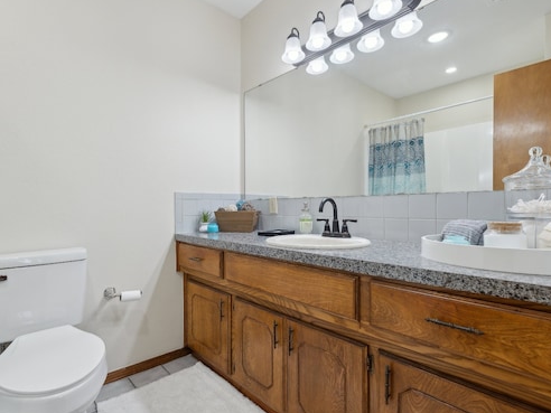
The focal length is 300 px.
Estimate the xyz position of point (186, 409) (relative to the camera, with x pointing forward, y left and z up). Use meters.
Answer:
(1.45, 0.45, -1.01)

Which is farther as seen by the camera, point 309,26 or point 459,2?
point 309,26

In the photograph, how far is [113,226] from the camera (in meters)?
1.69

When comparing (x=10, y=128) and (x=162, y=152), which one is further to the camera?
(x=162, y=152)

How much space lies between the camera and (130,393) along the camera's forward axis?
1.56 metres

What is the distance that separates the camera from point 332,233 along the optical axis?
1.62 meters

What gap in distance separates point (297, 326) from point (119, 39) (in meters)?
1.89

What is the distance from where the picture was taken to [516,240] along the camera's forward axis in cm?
89

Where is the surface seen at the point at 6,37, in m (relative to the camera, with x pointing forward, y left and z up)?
(1.35, 1.31, 0.82)

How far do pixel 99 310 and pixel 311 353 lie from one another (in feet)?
4.09

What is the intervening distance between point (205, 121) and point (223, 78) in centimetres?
40

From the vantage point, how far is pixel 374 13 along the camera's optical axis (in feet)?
5.11

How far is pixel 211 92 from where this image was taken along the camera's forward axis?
87.0 inches

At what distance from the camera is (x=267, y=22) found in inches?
87.7

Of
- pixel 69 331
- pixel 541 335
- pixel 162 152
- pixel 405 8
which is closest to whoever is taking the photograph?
pixel 541 335

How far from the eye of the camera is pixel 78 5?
1595mm

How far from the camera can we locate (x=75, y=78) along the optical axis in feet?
5.14

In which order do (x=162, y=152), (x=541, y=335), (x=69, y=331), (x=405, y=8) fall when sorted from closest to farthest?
1. (x=541, y=335)
2. (x=69, y=331)
3. (x=405, y=8)
4. (x=162, y=152)

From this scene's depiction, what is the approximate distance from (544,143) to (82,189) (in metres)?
2.11

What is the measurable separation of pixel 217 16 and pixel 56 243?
1960mm

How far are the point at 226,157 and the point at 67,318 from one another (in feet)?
4.76

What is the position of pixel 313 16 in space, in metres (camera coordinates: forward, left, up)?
(1.94, -0.23, 1.20)

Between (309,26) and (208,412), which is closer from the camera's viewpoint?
(208,412)
